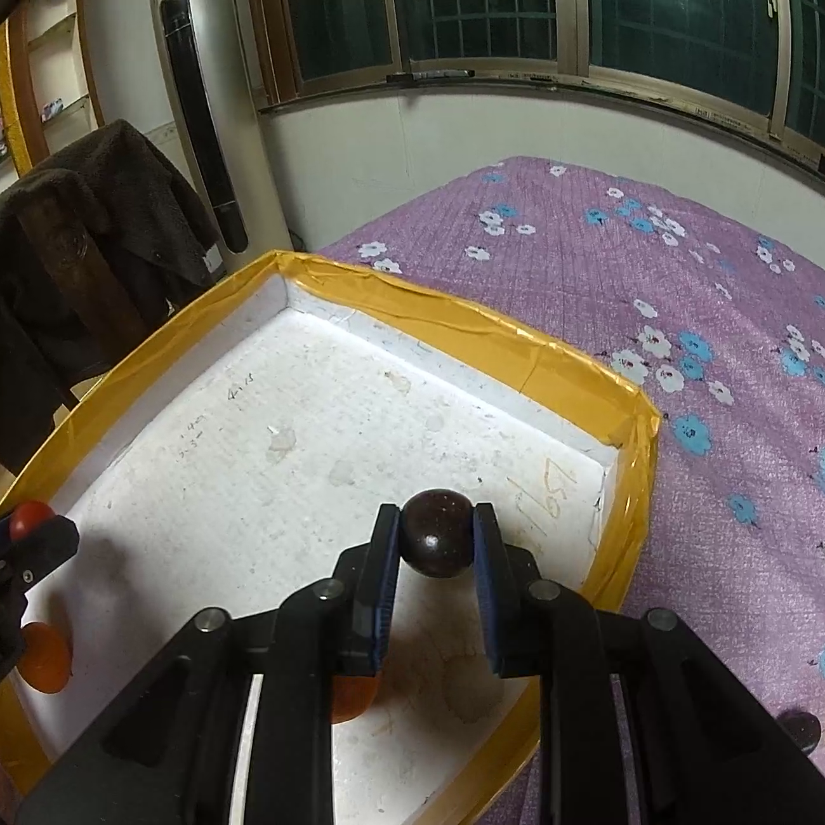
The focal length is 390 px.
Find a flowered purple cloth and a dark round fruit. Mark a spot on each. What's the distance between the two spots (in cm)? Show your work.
Flowered purple cloth: pixel (723, 305), depth ≈ 20.6 cm
Dark round fruit: pixel (438, 534), depth ≈ 10.4 cm
Difference across the image ≈ 22.8 cm
Depth difference = 20.6 - 10.4 = 10.2 cm
Straight-line distance = √(difference across the image² + depth difference²) = √(22.8² + 10.2²) = 25.0 cm
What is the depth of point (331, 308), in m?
0.205
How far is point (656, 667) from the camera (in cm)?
4.8
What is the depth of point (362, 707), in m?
0.088
